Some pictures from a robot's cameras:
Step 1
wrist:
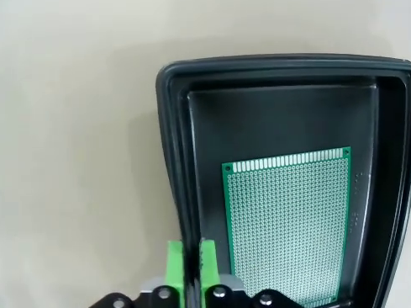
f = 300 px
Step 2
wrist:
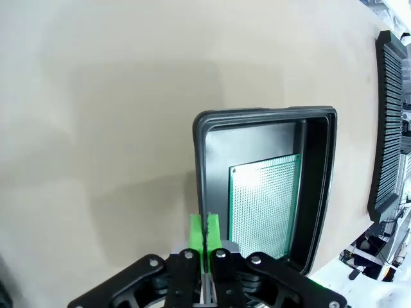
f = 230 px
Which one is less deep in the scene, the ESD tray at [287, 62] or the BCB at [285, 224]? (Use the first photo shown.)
The ESD tray.
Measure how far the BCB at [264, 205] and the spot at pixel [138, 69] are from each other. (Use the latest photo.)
About 16.2 centimetres.
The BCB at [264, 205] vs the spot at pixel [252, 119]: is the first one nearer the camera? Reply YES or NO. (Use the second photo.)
NO.
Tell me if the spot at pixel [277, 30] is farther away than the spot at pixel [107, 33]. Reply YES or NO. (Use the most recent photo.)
YES.
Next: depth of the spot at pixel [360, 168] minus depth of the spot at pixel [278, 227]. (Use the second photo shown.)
About 22.8 centimetres.
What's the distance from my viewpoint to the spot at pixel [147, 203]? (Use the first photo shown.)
About 16.7 centimetres.
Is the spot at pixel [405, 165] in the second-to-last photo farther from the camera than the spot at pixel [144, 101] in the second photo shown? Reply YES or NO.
NO.
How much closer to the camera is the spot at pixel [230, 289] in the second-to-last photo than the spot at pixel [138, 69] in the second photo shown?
8.7 centimetres.
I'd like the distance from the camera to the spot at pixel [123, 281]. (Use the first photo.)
About 17.7 centimetres.
